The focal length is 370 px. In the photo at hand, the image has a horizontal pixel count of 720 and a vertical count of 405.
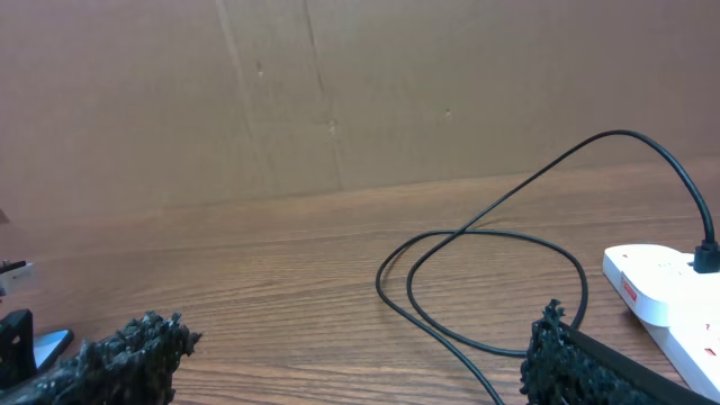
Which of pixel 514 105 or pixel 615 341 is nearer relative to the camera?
pixel 615 341

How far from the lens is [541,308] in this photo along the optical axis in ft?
1.077

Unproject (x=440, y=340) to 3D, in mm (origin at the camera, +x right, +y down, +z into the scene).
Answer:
(69, 116, 302)

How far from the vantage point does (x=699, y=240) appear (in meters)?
0.370

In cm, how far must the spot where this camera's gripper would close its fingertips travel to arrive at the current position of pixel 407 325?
26.5

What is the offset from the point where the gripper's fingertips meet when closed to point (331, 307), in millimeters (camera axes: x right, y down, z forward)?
(-27, 77, 289)

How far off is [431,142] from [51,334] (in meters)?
0.560

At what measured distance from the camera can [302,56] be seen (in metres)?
0.578

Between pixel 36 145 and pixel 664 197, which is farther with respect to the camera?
pixel 36 145

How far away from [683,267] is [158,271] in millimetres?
584

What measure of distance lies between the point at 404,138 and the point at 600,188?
29.0cm

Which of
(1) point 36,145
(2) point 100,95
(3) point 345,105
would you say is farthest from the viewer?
(1) point 36,145

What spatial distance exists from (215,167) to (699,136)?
2.562 ft

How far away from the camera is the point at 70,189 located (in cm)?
77.8

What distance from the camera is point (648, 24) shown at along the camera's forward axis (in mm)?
478

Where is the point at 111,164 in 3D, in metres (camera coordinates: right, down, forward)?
(-0.495, -0.073, 0.732)

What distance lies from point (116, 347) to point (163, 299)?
1.429 ft

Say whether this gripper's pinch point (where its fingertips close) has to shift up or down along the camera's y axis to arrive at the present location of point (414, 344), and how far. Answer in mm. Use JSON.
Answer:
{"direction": "down", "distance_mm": 91}

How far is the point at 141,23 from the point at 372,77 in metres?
0.397

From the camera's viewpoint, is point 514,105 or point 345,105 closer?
point 514,105

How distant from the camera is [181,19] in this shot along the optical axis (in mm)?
586

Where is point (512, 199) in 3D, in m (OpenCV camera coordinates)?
(0.220, -0.002, 0.515)

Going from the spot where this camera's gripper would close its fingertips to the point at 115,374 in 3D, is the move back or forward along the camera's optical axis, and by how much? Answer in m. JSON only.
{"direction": "back", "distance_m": 0.024}

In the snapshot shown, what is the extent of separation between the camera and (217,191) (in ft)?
2.339

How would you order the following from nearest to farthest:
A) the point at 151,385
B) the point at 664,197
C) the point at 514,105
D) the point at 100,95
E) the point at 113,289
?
the point at 151,385 → the point at 664,197 → the point at 113,289 → the point at 514,105 → the point at 100,95

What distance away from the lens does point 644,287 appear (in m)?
0.265

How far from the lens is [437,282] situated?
38.8cm
